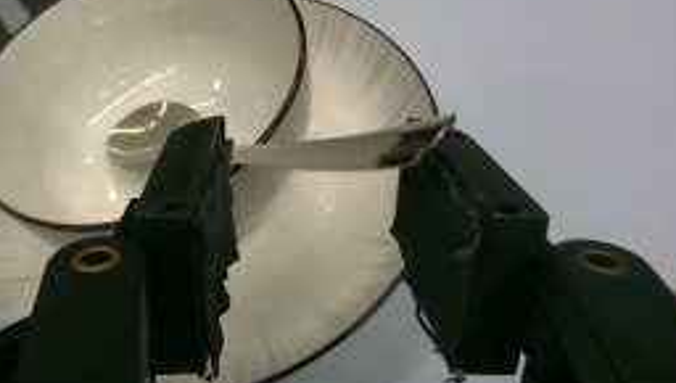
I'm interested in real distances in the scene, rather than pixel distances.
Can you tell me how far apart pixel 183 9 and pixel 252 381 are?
0.136m

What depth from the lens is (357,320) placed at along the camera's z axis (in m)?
0.166

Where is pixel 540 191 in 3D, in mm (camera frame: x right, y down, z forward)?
(73, -1, 222)

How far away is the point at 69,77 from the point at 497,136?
6.66 inches

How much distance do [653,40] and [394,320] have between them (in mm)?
167

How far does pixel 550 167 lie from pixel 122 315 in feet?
0.644

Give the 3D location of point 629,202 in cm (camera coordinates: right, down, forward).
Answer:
(10.2, 0.3, 21.7)

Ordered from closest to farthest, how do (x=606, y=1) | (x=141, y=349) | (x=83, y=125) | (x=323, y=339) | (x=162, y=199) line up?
(x=141, y=349), (x=162, y=199), (x=323, y=339), (x=83, y=125), (x=606, y=1)

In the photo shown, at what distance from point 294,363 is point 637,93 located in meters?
0.177

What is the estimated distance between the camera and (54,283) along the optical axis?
6.6 centimetres

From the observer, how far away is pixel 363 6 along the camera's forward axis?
0.944 feet

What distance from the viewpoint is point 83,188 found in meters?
0.198

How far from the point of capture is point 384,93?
0.745 ft

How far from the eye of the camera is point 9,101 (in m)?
0.185

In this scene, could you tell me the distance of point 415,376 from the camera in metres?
0.190

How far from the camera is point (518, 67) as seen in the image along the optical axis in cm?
25.7

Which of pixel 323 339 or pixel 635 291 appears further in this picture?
pixel 323 339

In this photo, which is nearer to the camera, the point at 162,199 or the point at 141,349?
the point at 141,349

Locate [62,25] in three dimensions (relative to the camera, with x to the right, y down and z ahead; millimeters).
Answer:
(-103, -62, 200)

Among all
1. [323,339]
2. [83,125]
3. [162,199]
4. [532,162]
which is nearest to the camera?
[162,199]

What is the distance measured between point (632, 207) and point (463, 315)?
0.519 ft

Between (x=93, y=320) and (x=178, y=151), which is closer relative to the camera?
(x=93, y=320)

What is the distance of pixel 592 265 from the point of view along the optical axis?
0.075 m
